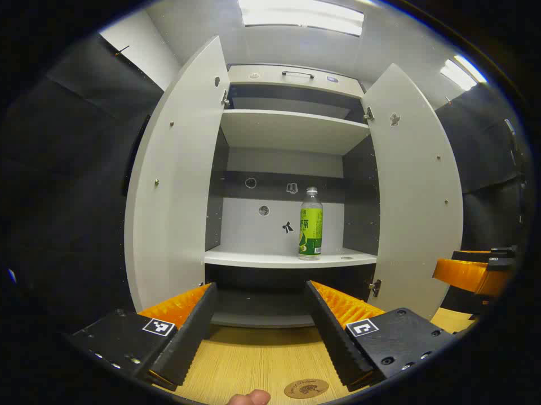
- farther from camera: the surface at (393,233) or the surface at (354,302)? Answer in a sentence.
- The surface at (393,233) lies farther out.
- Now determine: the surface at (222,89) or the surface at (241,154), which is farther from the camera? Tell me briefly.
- The surface at (241,154), I'd say.
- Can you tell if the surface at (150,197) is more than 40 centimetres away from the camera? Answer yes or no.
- No.
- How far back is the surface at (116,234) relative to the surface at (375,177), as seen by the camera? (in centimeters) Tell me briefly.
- About 11.9 centimetres.
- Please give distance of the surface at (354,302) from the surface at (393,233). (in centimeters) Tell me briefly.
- Approximately 35.6 centimetres.
